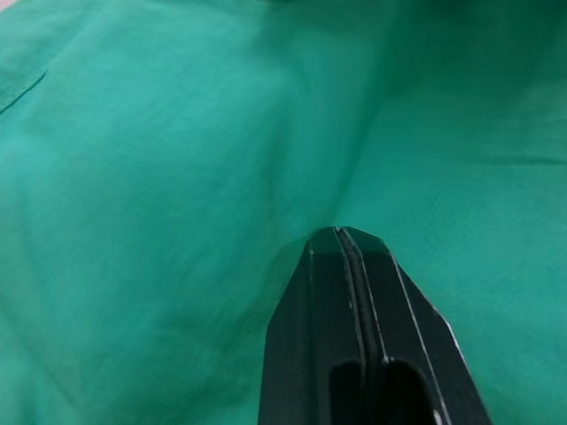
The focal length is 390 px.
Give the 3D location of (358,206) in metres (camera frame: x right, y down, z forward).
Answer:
(0.020, -0.002, 0.100)

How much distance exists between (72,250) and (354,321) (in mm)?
57

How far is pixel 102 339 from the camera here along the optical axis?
0.073 meters

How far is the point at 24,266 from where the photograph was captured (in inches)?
3.13

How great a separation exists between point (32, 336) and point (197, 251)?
3.6 cm

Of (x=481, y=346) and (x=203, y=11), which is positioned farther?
(x=203, y=11)

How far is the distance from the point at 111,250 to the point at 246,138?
3.8 cm

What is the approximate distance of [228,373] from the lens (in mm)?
79

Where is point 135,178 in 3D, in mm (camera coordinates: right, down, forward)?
(-31, -7, 81)

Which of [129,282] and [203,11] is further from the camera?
[203,11]

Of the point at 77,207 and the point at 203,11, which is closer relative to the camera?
the point at 77,207

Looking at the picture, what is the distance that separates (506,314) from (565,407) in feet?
0.063

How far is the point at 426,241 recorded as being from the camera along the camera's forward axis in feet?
0.307

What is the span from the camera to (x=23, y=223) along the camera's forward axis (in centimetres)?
8.2

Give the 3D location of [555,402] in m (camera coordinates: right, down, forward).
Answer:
(0.052, 0.036, 0.071)

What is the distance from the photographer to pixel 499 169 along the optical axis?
9.8 centimetres

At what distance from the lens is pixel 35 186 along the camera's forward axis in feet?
0.276

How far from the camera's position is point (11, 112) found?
0.321 feet

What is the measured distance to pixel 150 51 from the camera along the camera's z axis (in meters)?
0.102

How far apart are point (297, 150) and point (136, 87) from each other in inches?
1.65

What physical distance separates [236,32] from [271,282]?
0.229ft
